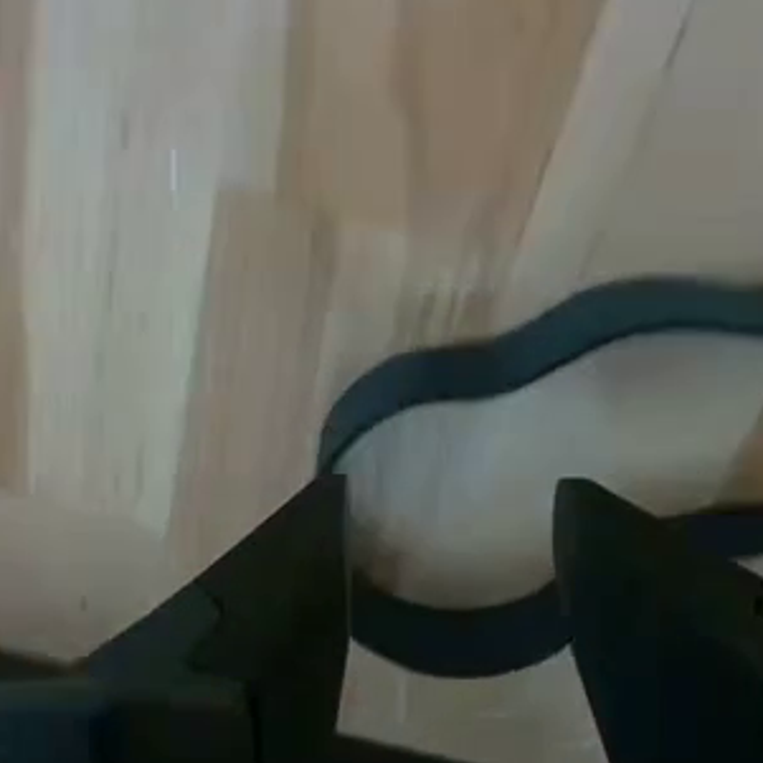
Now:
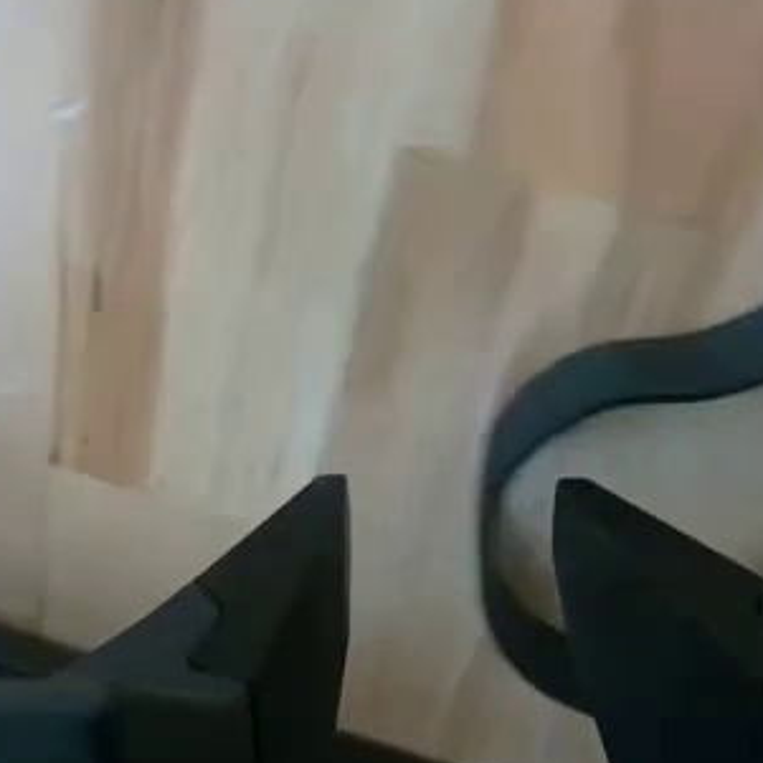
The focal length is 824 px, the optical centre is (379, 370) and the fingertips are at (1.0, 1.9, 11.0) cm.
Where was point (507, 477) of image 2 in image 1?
[338, 469]
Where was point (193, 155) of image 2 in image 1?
[38, 194]
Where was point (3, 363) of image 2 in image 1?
out of view
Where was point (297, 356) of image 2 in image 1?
[147, 370]
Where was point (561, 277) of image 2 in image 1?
[367, 296]
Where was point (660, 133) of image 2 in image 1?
[437, 171]
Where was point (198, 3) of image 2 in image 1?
[29, 58]
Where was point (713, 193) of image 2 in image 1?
[488, 219]
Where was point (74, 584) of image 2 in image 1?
out of view
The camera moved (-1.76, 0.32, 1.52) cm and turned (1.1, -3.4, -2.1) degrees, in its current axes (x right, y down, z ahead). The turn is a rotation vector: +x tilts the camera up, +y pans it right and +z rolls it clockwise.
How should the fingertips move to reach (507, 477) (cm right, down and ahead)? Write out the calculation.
In image 1: (338, 469)
Lens distortion: small
With the camera's turn undone = (338, 469) rotated by (-1.1, 3.4, 2.1) degrees = (383, 484)
Disparity in x = 383 − 507 = -124 px
Pixels from centre = 383 − 379 = 4 px
Depth = (focal length × move right − pixels from centre × move ahead) ÷ disparity = (824 × (-1.76) − 4 × 1.52) ÷ (-124) = (-1450.24 − 6.08) ÷ (-124) = -1456.32 ÷ (-124) = 11.7 cm
Right of the camera = (x − centre x) × depth ÷ focal length = (507 − 379) × 11.7 ÷ 824 = 1.8 cm
Down from the camera = (y − centre y) × depth ÷ focal length = (477 − 370) × 11.7 ÷ 824 = 1.5 cm
Offset = (right, down, depth) − fingertips = (1.8, 1.5, 11.7) − (1.0, 1.9, 11.0) = (0.8, -0.4, 0.7) cm
Would the fingertips close on that exact spot? maybe
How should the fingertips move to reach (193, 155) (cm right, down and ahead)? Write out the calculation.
In image 1: (38, 194)
Lens distortion: small
With the camera's turn undone = (38, 194) rotated by (-1.1, 3.4, 2.1) degrees = (101, 203)
Disparity in x = 101 − 193 = -92 px
Pixels from centre = 101 − 379 = -278 px
Depth = (focal length × move right − pixels from centre × move ahead) ÷ disparity = (824 × (-1.76) − (-278) × 1.52) ÷ (-92) = (-1450.24 − (-422.56)) ÷ (-92) = -1027.68 ÷ (-92) = 11.2 cm
Right of the camera = (x − centre x) × depth ÷ focal length = (193 − 379) × 11.2 ÷ 824 = -2.5 cm
Down from the camera = (y − centre y) × depth ÷ focal length = (155 − 370) × 11.2 ÷ 824 = -2.9 cm
Offset = (right, down, depth) − fingertips = (-2.5, -2.9, 11.2) − (1.0, 1.9, 11.0) = (-3.5, -4.8, 0.2) cm
Would the fingertips close on that exact spot? no
